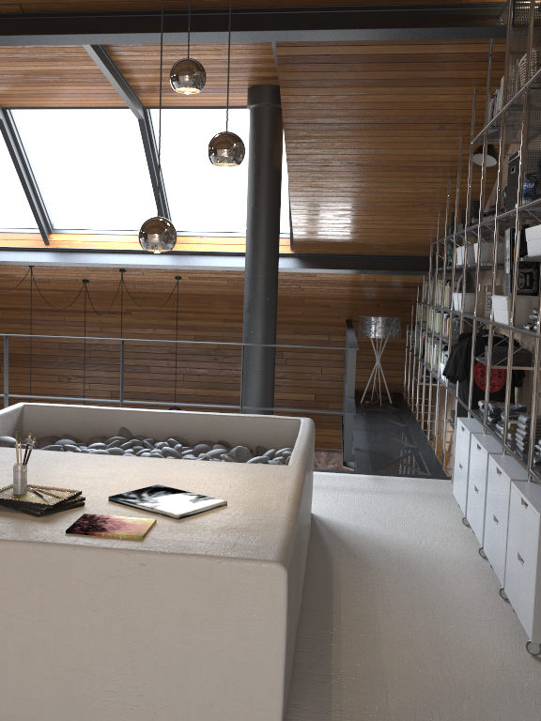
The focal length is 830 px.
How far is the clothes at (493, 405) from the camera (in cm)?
506.1
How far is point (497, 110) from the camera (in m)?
5.18
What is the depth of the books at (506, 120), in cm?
522.7
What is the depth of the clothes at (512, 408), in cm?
481.2
